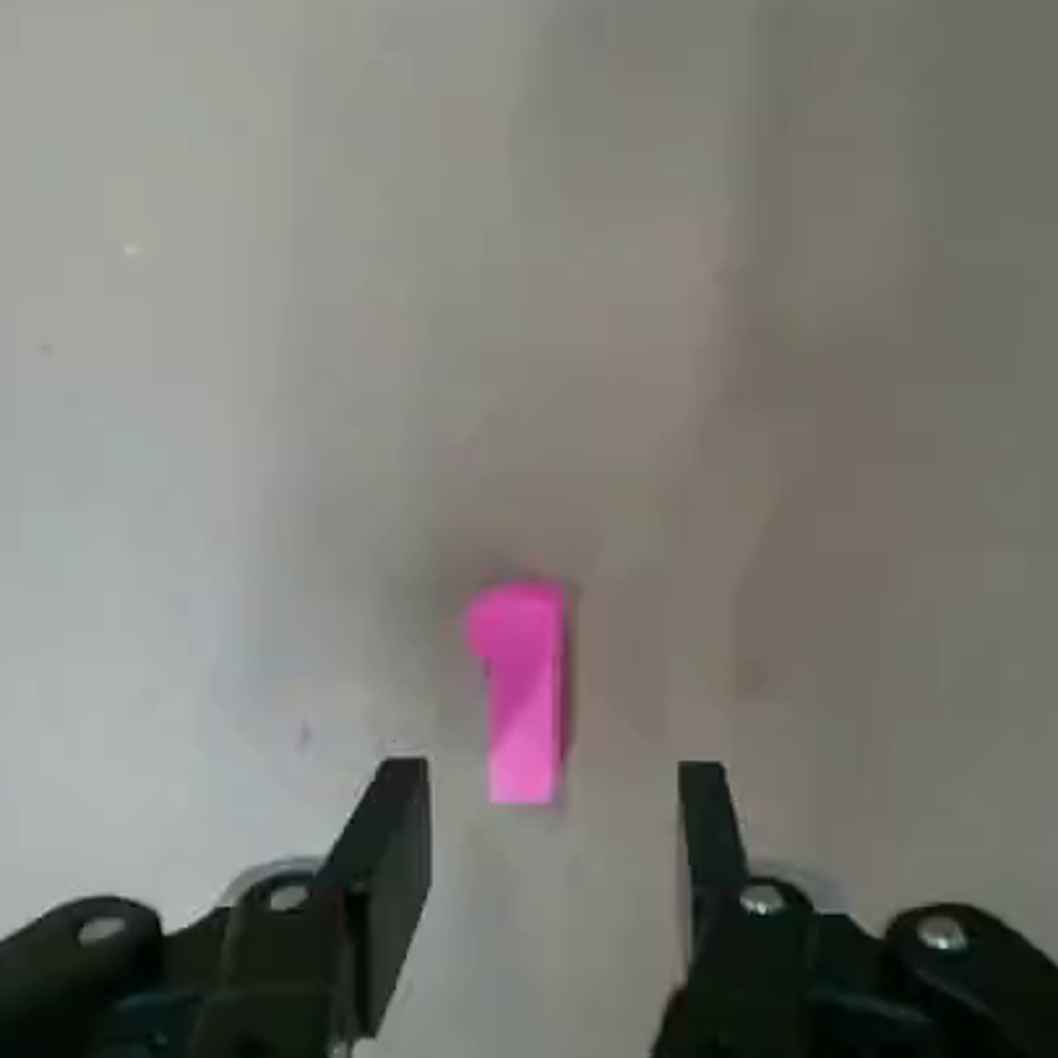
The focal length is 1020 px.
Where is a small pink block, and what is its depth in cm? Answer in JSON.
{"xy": [514, 624], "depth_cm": 17.5}
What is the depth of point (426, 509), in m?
0.183
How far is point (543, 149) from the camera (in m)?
0.172
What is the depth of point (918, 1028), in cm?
9.5
